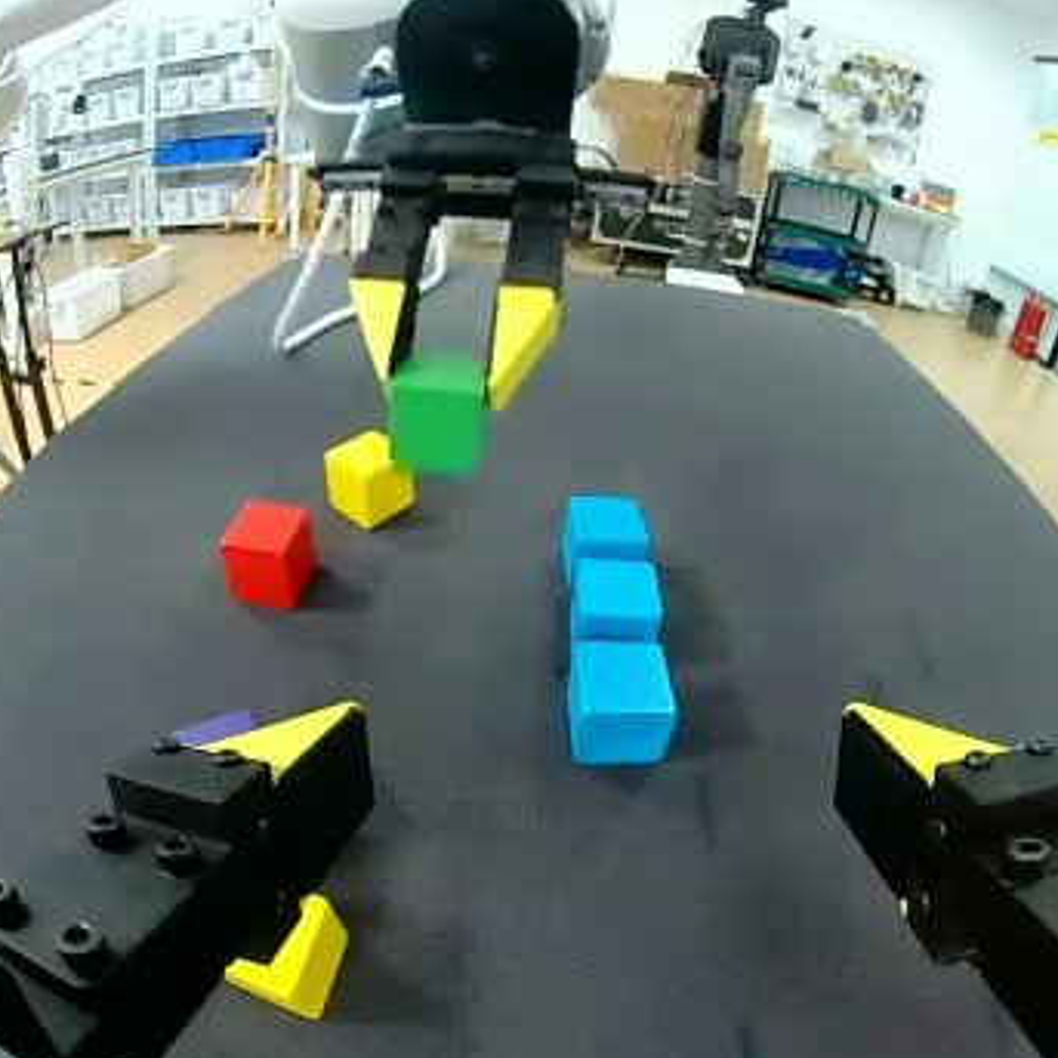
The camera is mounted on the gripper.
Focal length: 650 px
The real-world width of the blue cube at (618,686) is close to 3 centimeters.
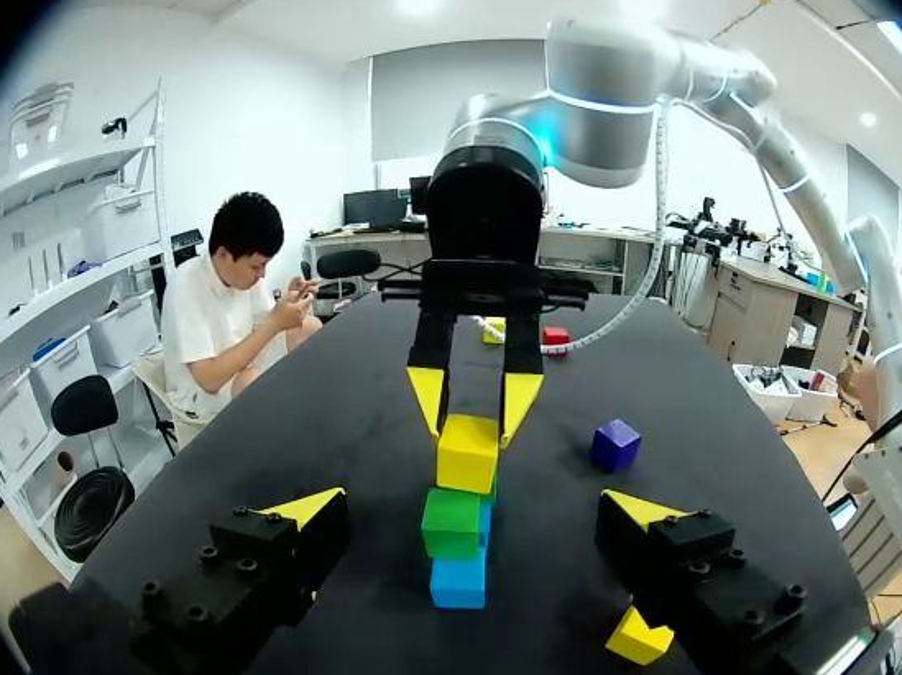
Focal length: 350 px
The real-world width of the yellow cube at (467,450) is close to 3 centimeters.
